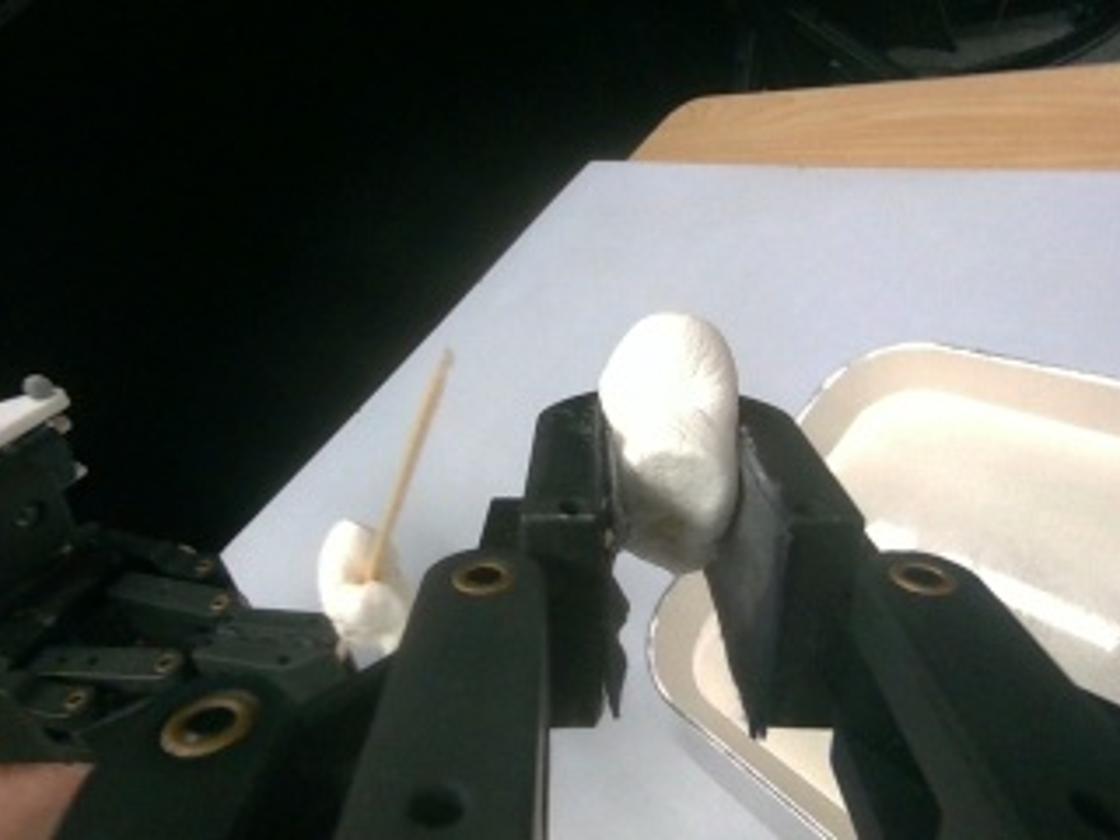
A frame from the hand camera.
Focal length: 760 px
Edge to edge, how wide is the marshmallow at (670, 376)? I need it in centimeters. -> 1.6 centimeters
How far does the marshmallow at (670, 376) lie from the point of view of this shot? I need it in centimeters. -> 10.1 centimeters
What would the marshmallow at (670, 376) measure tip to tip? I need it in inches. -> 1.4 inches
